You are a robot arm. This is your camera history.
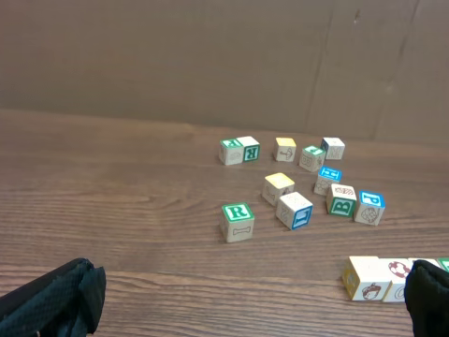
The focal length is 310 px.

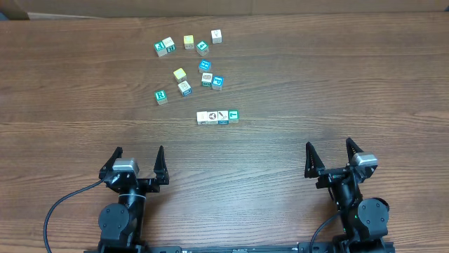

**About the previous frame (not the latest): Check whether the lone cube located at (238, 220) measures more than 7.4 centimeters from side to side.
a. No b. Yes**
a

